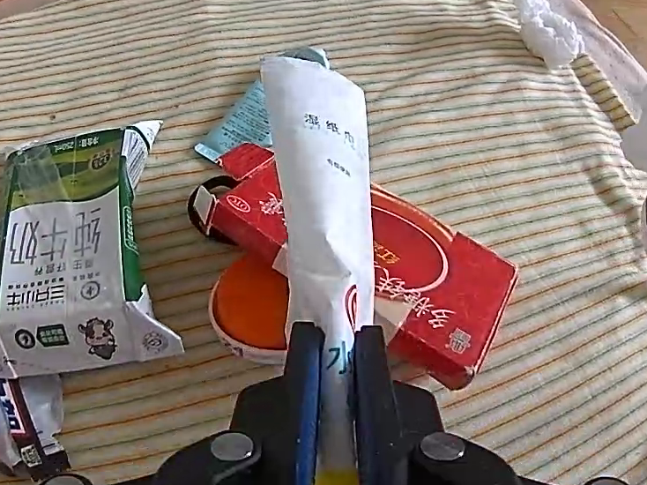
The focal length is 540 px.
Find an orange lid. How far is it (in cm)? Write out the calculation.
Position in the image: (252, 304)
Opposite edges: (246, 357), (250, 254)
Size in pixels = √((250 - 246)² + (357 - 254)²) = 103 px
Actual size ≈ 4.5 cm
Depth = focal length · actual size / size in pixels = 540 · 4.5 / 103 = 23.6 cm
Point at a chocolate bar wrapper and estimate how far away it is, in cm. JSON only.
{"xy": [5, 414], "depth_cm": 19.0}
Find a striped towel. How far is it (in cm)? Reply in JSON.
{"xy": [508, 88], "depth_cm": 35.6}
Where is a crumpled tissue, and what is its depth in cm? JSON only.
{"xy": [547, 26], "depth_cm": 38.0}
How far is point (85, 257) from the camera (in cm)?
21.8
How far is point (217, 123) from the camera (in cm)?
30.7
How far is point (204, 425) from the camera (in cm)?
21.4
